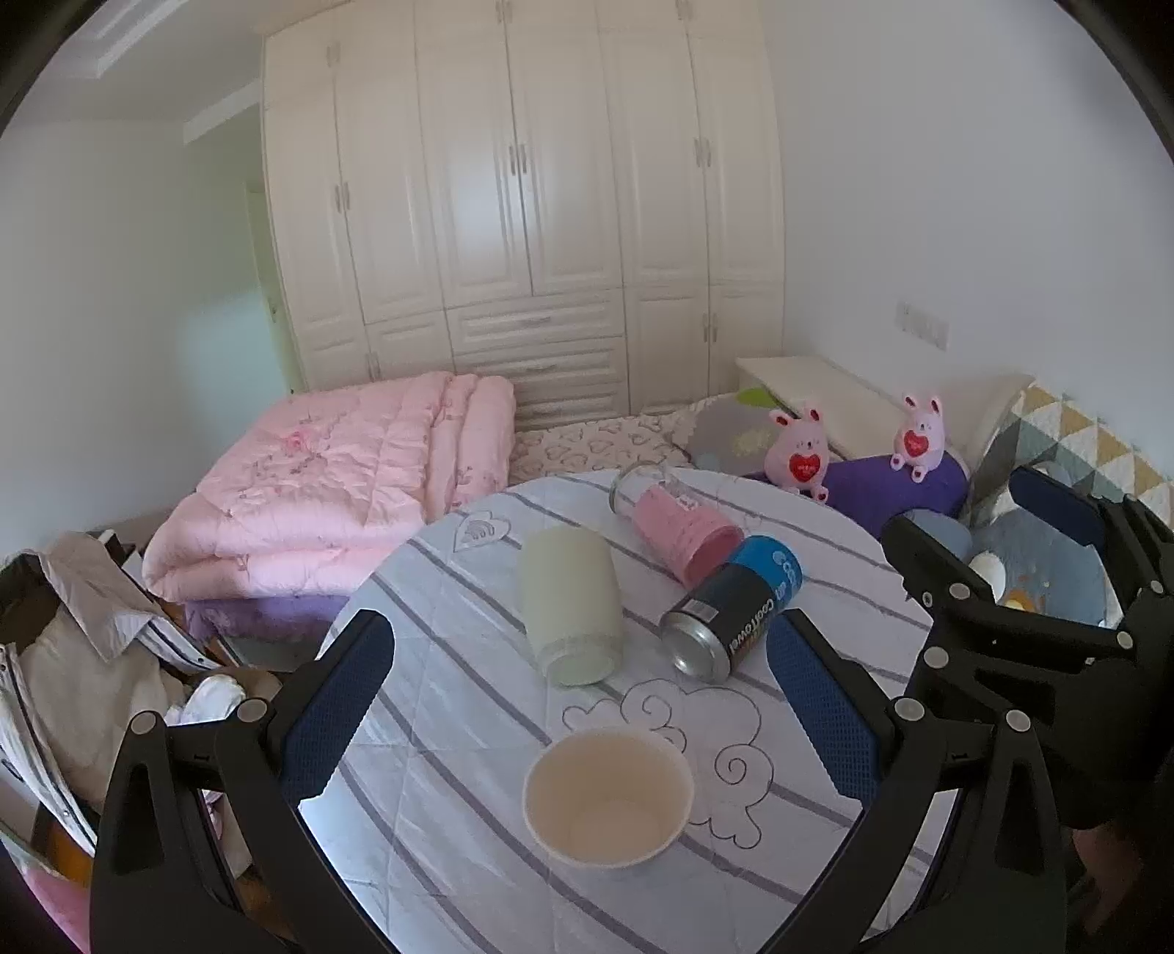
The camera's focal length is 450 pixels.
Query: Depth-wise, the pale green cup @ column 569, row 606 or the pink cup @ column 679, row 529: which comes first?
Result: pale green cup
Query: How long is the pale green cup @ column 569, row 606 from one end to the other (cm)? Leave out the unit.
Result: 12.1
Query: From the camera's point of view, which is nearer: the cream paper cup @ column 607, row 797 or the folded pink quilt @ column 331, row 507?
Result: cream paper cup
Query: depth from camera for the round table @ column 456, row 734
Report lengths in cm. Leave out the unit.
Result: 26.9
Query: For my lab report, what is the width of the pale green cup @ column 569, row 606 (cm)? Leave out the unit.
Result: 7.2
